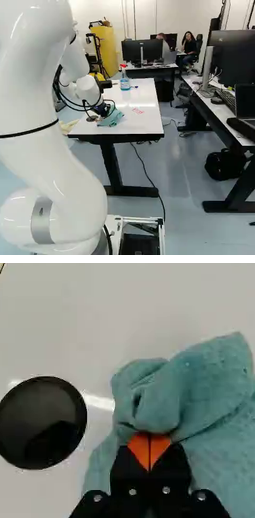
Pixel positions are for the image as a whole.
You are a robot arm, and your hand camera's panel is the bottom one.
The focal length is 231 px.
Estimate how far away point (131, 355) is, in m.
0.24
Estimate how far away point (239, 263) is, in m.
0.27
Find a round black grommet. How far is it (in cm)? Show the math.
Location: (40, 423)
Endpoints: (39, 377), (39, 469)
Span in the image = 469 - 377 = 92 px
True span ~ 8.8 cm
Depth = focal length * true span / span in the image = 231 * 8.8 / 92 = 22.1 cm
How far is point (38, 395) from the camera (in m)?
0.23
